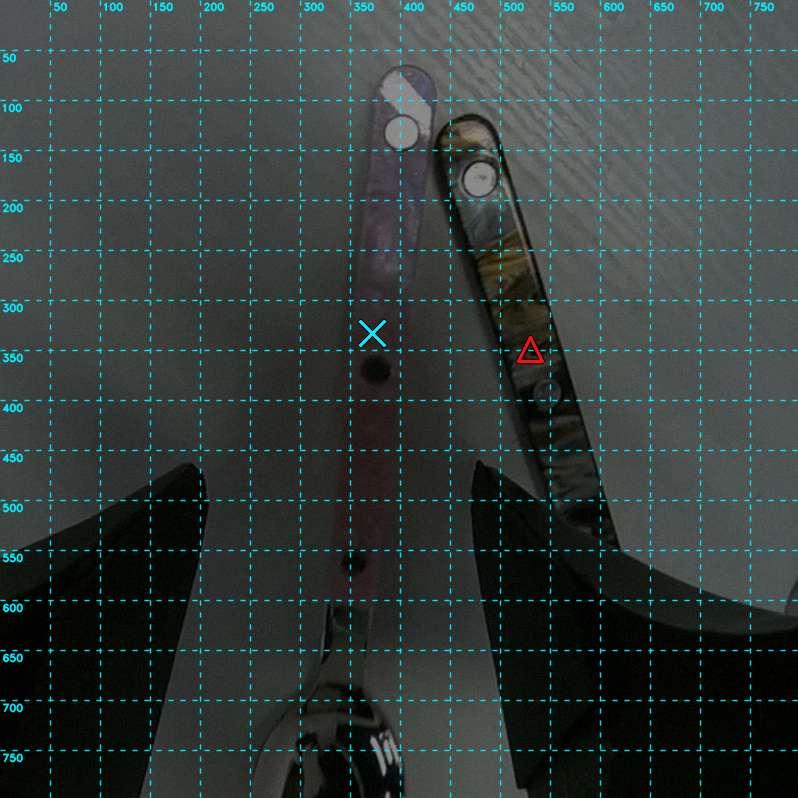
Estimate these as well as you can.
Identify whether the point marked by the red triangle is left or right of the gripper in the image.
Right
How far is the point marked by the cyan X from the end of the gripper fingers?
Roughly 3.7 centimetres
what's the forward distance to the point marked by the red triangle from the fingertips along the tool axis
Roughly 1.3 centimetres
